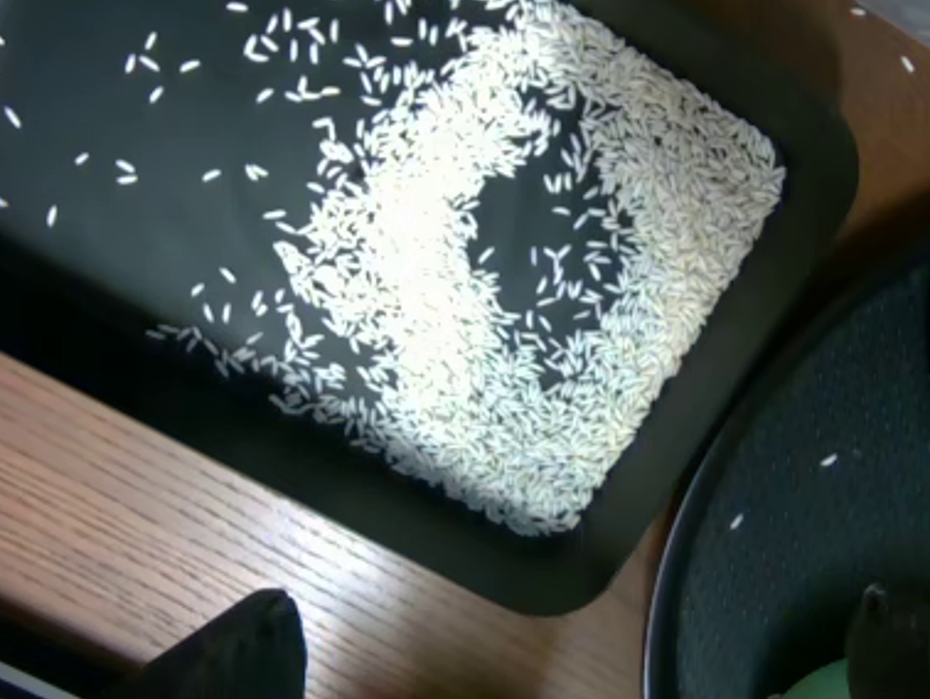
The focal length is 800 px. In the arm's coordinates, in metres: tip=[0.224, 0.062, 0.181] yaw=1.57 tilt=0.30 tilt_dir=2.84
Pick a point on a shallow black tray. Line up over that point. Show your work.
Shallow black tray: at (8, 50)
Going straight down, the gripper lands at: (528, 347)
Offset right in the image: about -0.168 m
Offset up in the image: about 0.097 m
Image right, in the arm's axes = (cos(yaw), sin(yaw)) = (cos(1.57), sin(1.57)) = (0.001, 1.000)
Image up, in the arm's axes = (-sin(yaw), cos(yaw)) = (-1.000, 0.001)
Move = offset right * image right + offset up * image up = -0.168 * (0.001, 1.000) + 0.097 * (-1.000, 0.001) = (-0.097, -0.168) m
Goal = tip + move = (0.224, 0.062) + (-0.097, -0.168) = (0.127, -0.106) m
Length of the move = sqrt((-0.097)^2 + (-0.168)^2) = 0.194 m
Lined up already (within 0.02 m)? 0.194 >= 0.02, so no
